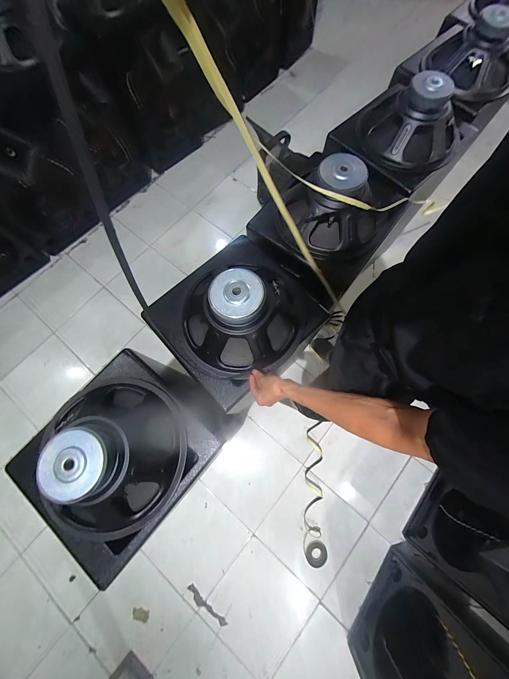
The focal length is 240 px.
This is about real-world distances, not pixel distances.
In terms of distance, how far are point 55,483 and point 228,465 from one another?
2.790 feet

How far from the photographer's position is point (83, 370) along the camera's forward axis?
140.6 centimetres

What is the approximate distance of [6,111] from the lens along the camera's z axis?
1137 mm

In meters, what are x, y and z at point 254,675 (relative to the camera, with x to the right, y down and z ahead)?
(0.002, 1.395, 0.979)

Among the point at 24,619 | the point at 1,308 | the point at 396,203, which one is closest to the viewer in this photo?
the point at 396,203

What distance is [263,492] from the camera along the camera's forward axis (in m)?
1.174

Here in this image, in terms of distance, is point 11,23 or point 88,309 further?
point 88,309

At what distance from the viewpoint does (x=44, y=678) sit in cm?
96.0

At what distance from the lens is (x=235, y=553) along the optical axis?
3.623 ft

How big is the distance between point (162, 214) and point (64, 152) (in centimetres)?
51.7

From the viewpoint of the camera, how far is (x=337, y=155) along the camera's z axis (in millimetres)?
669

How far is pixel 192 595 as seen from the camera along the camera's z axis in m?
1.063

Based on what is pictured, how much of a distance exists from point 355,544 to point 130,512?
1.077 m

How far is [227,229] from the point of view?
1.606 metres

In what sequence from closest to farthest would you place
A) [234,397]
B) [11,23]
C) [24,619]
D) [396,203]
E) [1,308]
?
[234,397] < [396,203] < [11,23] < [24,619] < [1,308]

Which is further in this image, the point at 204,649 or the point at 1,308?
the point at 1,308

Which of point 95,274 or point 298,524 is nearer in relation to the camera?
point 298,524

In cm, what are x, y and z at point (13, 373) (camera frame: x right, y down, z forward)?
(-130.9, 18.5, 131.7)

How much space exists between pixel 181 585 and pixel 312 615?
58.9cm

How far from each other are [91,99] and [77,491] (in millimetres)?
1642

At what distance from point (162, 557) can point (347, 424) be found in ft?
4.054

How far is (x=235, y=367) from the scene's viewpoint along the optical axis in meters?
0.661

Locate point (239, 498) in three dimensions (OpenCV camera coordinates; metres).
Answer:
(-0.072, 0.774, 1.161)
